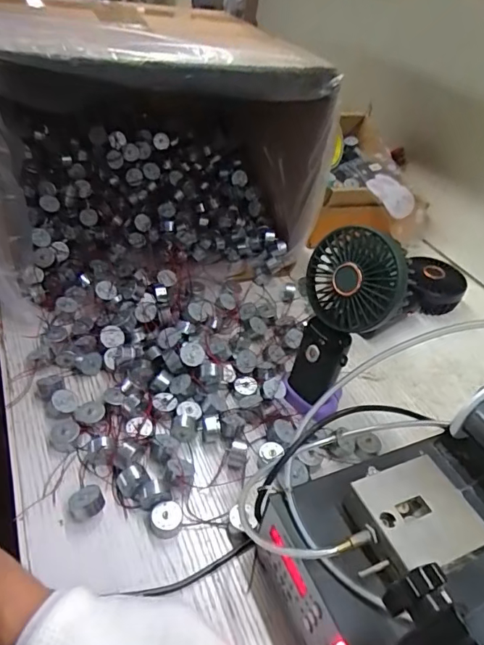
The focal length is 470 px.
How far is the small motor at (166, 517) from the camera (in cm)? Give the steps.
Opposite edges: (166, 501), (166, 538)
Physical size: about 2.8 cm
Size in pixels = 538 - 501 = 37 px
Depth = focal length * physical size / size in pixels = 470 * 2.8 / 37 = 35.6 cm
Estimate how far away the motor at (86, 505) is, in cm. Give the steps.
Opposite edges: (68, 512), (103, 495)
Physical size: about 2.9 cm
Size in pixels = sqrt((103 - 68)^2 + (512 - 495)^2) = 39 px
Depth = focal length * physical size / size in pixels = 470 * 2.9 / 39 = 34.9 cm
